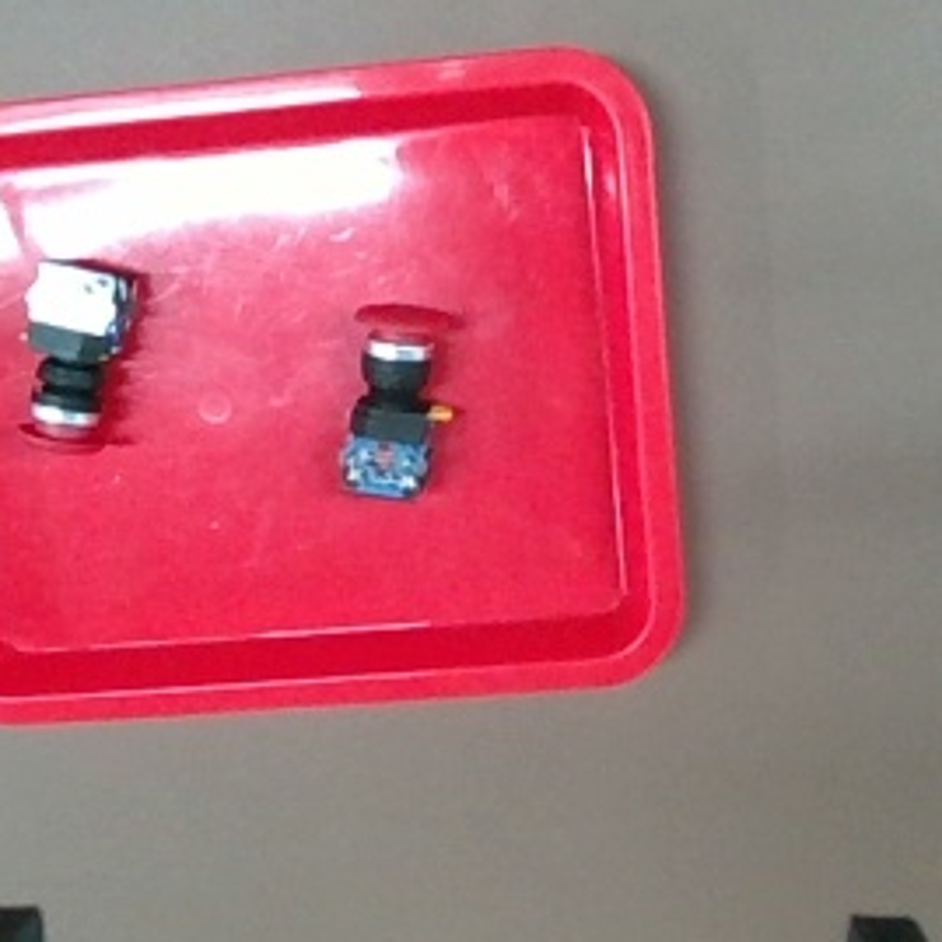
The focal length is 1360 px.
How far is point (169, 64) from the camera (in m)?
0.568
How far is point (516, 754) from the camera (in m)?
0.626
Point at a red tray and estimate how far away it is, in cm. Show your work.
Pixel: (183, 565)
Edge pixels: (239, 82), (291, 703)
Apparent span = √((291 - 239)² + (703 - 82)²) = 623 px
Physical span ≈ 26.3 cm
Distance from the camera = focal length × physical span / apparent span = 1360 × 26.3 / 623 = 57.4 cm
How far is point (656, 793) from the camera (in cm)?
62.7
